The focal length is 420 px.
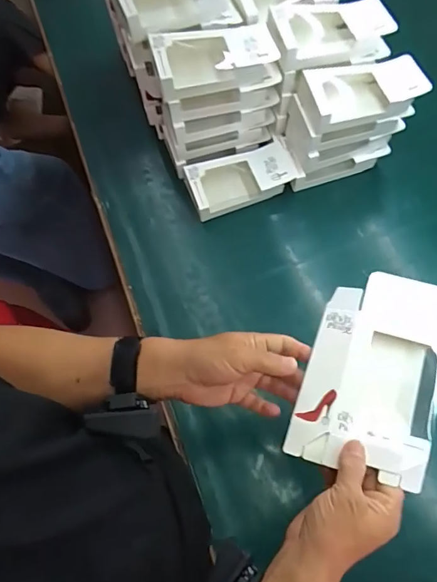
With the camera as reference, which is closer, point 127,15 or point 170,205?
point 127,15

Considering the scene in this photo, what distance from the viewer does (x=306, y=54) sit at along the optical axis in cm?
70.0

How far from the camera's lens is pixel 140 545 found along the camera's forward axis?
13.46 inches

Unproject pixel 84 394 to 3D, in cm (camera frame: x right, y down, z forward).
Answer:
(-12.8, 10.7, 41.9)

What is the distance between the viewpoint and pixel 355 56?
28.51 inches

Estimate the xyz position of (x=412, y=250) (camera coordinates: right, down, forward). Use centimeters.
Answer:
(34.1, -6.5, 70.2)

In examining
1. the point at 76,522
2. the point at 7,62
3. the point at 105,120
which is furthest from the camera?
the point at 105,120

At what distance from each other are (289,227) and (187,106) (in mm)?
260

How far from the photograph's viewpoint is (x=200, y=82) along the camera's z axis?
70.1 centimetres

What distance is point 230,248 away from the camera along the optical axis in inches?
30.30

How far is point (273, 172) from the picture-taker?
79.4 cm

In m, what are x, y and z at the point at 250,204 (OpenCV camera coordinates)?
(0.069, -0.155, 0.813)

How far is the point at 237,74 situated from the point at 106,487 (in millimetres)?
632

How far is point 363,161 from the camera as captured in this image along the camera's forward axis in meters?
0.799

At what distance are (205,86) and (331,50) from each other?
0.211 metres

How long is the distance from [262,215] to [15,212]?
63.3cm

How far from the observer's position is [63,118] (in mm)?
1371

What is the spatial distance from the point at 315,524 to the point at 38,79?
169.1 centimetres

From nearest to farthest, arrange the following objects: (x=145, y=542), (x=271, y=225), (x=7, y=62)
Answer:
(x=145, y=542)
(x=271, y=225)
(x=7, y=62)

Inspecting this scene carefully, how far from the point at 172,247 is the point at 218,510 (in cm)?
46.1

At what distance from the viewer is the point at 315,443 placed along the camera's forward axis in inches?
15.36

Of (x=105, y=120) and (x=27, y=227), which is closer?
(x=27, y=227)

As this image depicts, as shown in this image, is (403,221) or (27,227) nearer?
(403,221)
